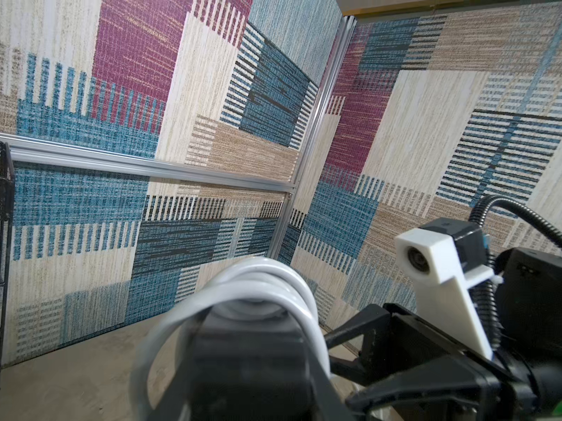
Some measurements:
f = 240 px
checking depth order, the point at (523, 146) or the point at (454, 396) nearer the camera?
point at (454, 396)
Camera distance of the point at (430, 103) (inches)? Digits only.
27.4
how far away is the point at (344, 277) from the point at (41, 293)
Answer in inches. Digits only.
31.0
